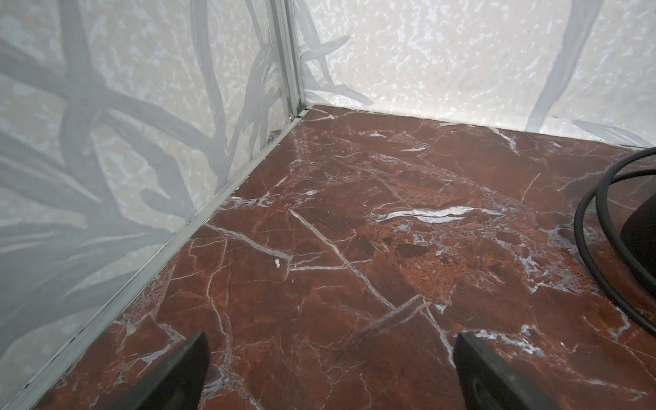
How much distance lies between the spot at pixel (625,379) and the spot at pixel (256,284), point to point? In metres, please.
0.25 metres

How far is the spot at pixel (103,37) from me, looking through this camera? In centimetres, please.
22 centimetres

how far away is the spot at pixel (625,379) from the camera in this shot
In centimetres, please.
15 centimetres

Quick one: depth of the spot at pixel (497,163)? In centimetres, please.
30 centimetres

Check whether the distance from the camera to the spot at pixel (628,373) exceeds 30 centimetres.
no

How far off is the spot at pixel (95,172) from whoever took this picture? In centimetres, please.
24 centimetres

